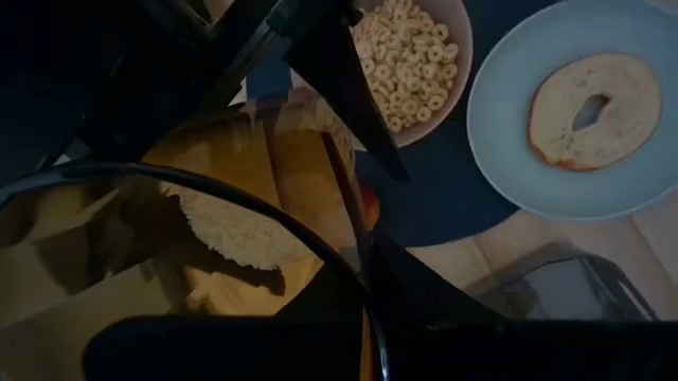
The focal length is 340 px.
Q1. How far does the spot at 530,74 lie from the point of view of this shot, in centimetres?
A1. Roughly 32.4 cm.

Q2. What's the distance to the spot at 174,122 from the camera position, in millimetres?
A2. Roughly 131 mm.

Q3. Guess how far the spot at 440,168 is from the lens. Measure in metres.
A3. Roughly 0.370 m.

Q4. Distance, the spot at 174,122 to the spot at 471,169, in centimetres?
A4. Roughly 30.6 cm.

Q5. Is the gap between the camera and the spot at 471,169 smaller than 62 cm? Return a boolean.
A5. True

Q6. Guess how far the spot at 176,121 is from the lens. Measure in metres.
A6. Roughly 0.131 m.

